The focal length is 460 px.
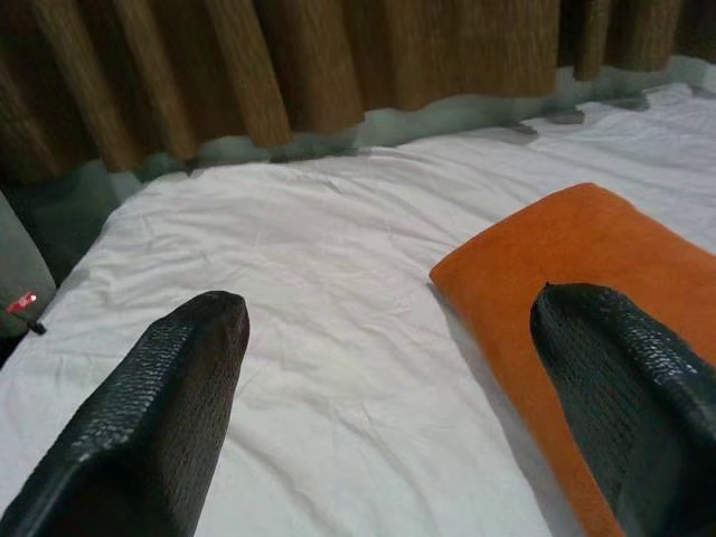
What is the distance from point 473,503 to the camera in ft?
1.228

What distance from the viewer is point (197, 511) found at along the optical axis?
0.245 ft

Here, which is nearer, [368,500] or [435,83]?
[368,500]

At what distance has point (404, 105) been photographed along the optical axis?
0.983 meters

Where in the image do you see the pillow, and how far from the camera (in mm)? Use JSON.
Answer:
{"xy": [582, 257], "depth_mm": 432}

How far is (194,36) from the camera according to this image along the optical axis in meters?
0.891

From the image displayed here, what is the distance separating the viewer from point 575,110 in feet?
3.339

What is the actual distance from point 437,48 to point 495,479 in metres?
0.834

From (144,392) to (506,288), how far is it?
0.442 meters

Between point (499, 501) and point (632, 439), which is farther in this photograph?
point (499, 501)

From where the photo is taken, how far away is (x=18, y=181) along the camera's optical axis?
960mm

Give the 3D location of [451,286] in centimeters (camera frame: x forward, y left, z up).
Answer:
(55.0, -10.8, -2.2)

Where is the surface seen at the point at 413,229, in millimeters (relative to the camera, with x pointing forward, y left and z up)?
(738, -84, 63)

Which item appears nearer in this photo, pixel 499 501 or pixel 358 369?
pixel 499 501

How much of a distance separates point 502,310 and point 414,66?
0.657 meters

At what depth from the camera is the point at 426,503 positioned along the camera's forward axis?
0.380 meters

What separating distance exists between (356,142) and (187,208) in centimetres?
39.9

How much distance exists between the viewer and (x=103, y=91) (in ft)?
2.879
